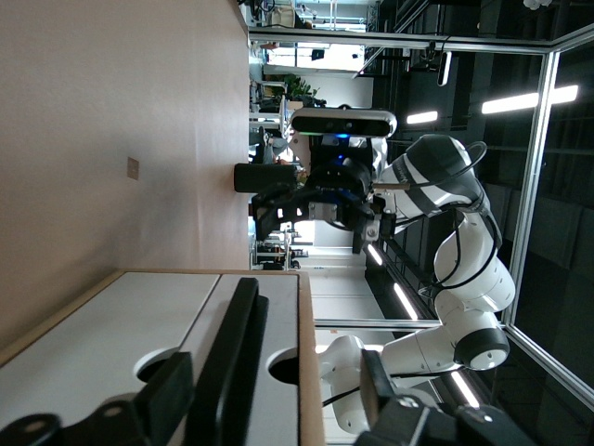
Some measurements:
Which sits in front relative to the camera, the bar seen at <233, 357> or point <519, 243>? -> The bar seen at <233, 357>.
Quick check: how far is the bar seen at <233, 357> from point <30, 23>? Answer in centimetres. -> Around 27.5 cm.
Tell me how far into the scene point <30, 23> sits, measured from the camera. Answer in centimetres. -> Around 25.6 cm.
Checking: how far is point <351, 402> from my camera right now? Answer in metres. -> Around 0.805 m.
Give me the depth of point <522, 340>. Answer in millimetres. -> Around 1490 mm.
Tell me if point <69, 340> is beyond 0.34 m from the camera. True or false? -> False.
